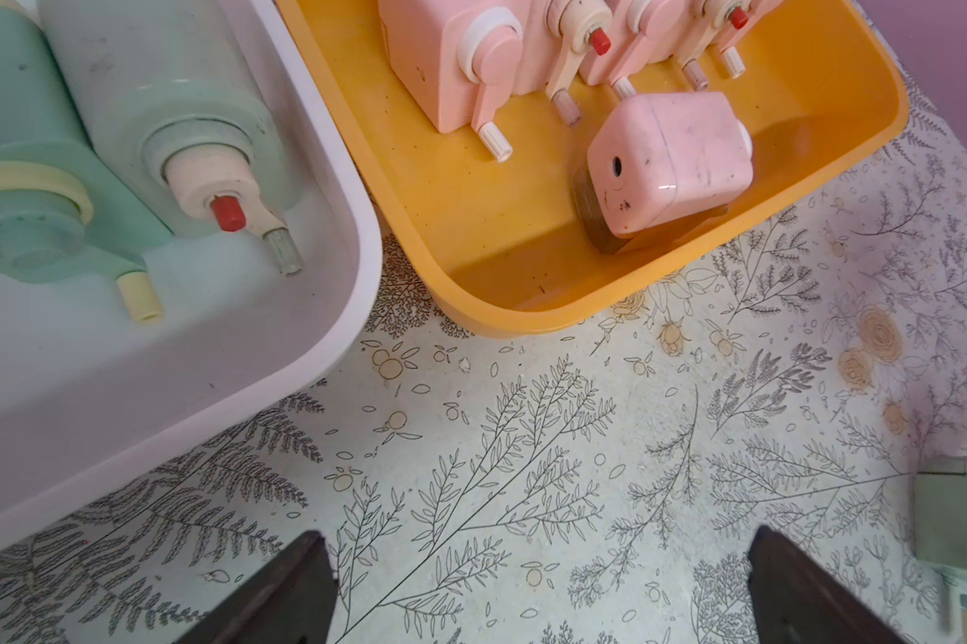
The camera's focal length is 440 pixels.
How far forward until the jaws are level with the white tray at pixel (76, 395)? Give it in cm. About 8.3 centimetres along the axis.
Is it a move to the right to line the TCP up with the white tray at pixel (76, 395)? No.
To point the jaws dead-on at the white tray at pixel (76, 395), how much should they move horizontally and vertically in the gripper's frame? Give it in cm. It's 19.5 centimetres left and 2.8 centimetres down in the gripper's frame.
